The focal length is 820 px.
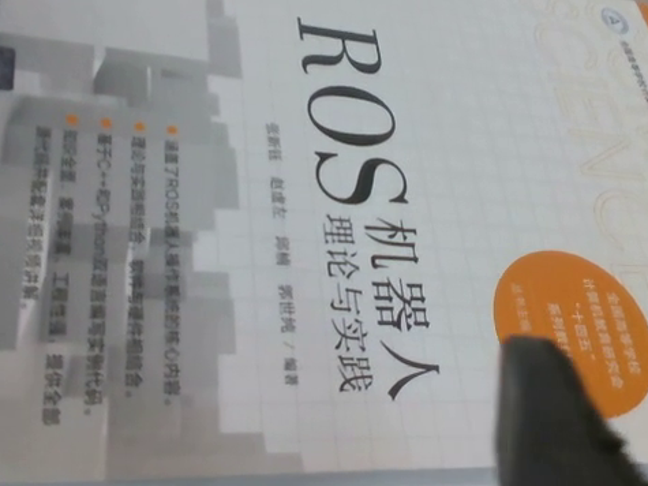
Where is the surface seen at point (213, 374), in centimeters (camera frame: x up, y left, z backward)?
(-3.1, 2.6, -19.9)

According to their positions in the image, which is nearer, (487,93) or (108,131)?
(108,131)

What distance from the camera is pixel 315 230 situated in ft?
0.75

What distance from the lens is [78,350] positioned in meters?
0.19

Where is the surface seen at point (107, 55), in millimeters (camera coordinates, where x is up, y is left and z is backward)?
(54, 62, -240)

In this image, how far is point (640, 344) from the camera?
9.45 inches

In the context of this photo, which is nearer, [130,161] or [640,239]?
[130,161]

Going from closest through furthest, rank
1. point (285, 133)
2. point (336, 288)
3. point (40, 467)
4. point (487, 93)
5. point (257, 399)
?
point (40, 467) → point (257, 399) → point (336, 288) → point (285, 133) → point (487, 93)

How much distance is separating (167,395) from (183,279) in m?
0.03

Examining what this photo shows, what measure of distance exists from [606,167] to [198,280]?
0.15 metres

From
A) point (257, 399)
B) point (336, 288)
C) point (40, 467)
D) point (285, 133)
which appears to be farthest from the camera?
point (285, 133)

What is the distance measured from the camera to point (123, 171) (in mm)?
220

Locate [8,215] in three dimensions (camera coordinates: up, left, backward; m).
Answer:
(0.007, 0.076, -0.204)

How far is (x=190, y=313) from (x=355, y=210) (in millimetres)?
59

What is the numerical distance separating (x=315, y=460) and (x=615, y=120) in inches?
6.74

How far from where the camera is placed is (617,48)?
313mm

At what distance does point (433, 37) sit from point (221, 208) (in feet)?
0.36

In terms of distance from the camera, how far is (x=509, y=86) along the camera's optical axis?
285 millimetres

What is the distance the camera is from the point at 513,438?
3.37 inches

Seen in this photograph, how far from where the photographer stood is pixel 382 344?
8.50 inches

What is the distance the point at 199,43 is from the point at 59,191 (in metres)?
0.07

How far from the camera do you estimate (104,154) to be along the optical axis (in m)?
0.22
